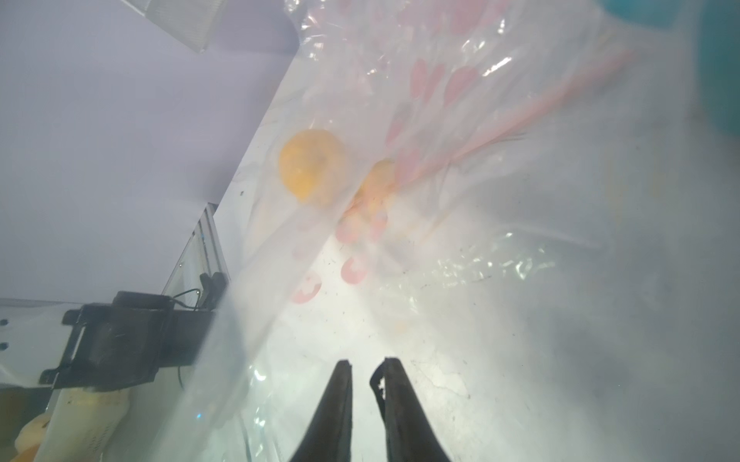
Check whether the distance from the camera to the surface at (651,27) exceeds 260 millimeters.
No

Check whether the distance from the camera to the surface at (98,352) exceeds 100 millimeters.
Yes

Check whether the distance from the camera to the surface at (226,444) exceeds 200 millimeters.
Yes

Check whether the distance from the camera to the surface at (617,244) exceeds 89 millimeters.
Yes

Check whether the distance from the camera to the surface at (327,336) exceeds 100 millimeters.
Yes

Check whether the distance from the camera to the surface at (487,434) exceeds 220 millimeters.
No

